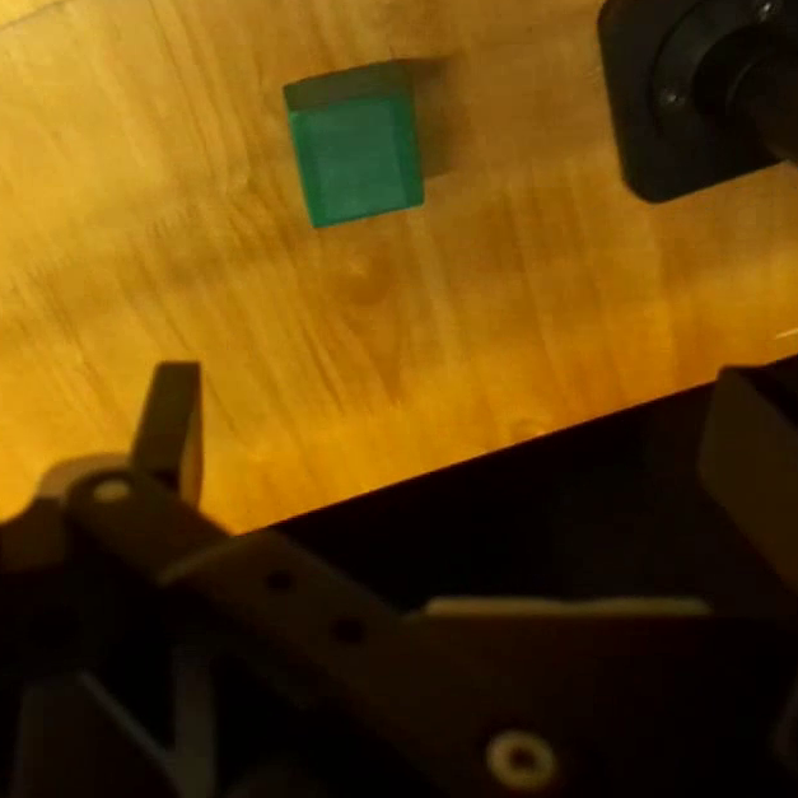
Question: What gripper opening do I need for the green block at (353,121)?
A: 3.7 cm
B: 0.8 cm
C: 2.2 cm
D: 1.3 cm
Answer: A: 3.7 cm

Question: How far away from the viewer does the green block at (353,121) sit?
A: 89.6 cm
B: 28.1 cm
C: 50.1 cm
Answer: B: 28.1 cm

